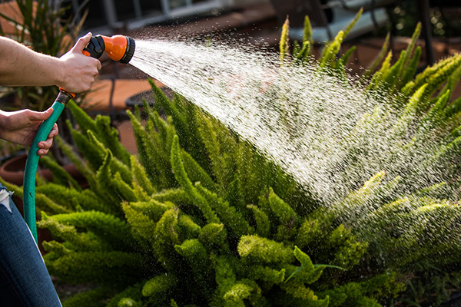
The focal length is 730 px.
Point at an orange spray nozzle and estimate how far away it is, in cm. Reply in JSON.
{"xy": [111, 47], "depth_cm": 121.7}
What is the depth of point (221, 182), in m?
1.43
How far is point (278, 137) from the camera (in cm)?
142.0
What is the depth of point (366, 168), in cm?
140.8
